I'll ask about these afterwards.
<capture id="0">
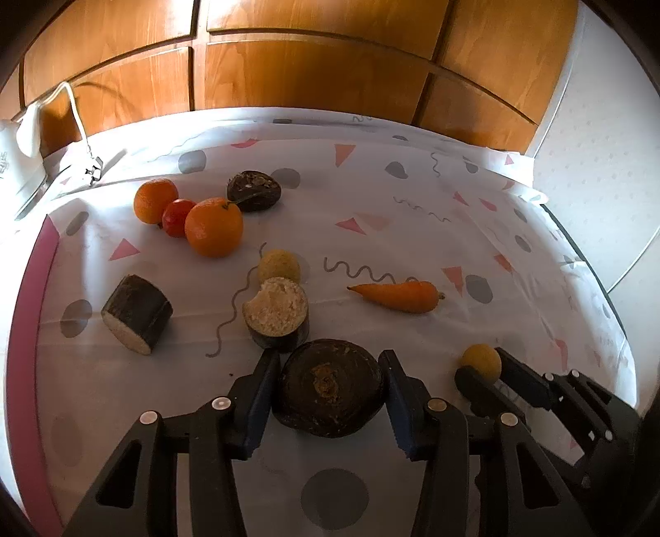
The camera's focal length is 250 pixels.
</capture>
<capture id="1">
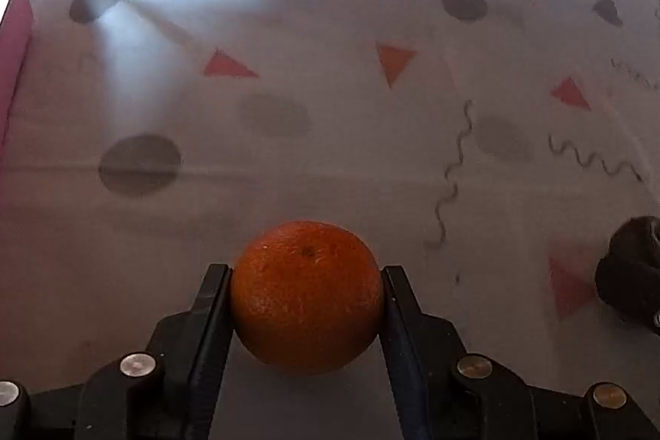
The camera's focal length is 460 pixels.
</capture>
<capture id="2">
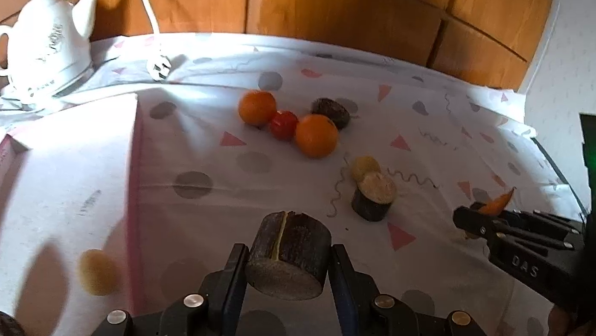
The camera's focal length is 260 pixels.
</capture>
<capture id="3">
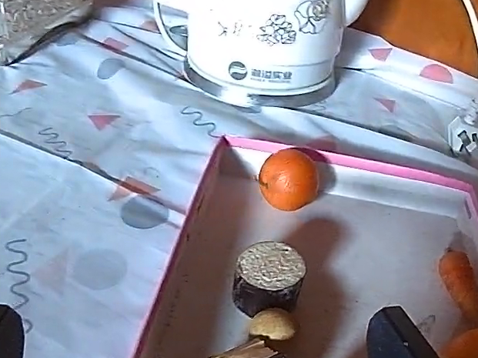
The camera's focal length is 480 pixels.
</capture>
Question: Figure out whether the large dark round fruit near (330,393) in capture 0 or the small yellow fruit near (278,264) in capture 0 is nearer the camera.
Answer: Depth-wise, of the small yellow fruit near (278,264) in capture 0 and the large dark round fruit near (330,393) in capture 0, the nearer is the large dark round fruit.

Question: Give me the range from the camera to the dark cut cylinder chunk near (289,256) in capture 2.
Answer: Judging by eye, the dark cut cylinder chunk near (289,256) in capture 2 is 96 mm from the camera.

